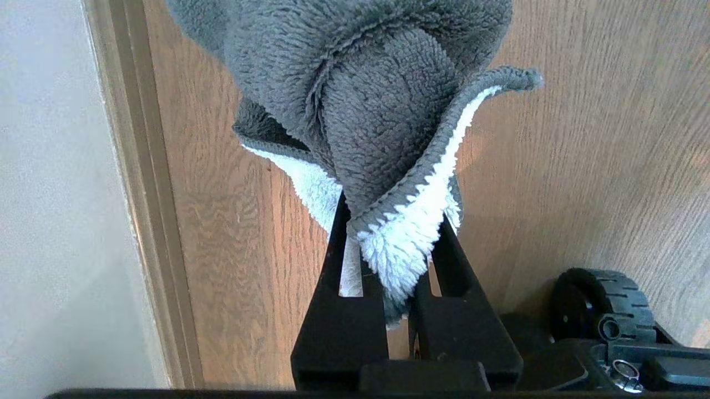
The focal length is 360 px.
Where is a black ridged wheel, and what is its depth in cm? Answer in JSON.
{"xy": [607, 319], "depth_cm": 38.9}
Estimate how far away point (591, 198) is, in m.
0.49
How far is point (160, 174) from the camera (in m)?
0.46
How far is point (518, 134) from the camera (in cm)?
45.4
